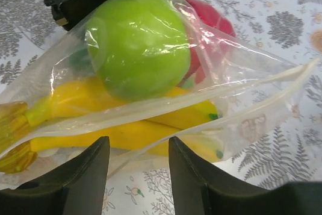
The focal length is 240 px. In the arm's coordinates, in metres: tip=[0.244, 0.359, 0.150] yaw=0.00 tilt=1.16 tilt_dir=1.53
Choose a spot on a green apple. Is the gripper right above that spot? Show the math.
Green apple: at (138, 44)
Going straight down, the gripper lands at: (127, 159)
Error right in the picture ≈ -0.002 m
Error up in the picture ≈ 0.061 m
Picture right, in the arm's axes = (cos(yaw), sin(yaw)) = (cos(0.00), sin(0.00)) = (1.000, 0.000)
Picture up, in the arm's axes = (-sin(yaw), cos(yaw)) = (0.000, 1.000)
Move = error right × picture right + error up × picture up = -0.002 × (1.000, 0.000) + 0.061 × (0.000, 1.000) = (-0.002, 0.061) m
New position = tip + move = (0.244, 0.359) + (-0.002, 0.061) = (0.242, 0.420) m
Distance to move = √((-0.002)² + 0.061²) = 0.061 m
Lined up (within 0.02 m)? 0.061 ≥ 0.02, so no
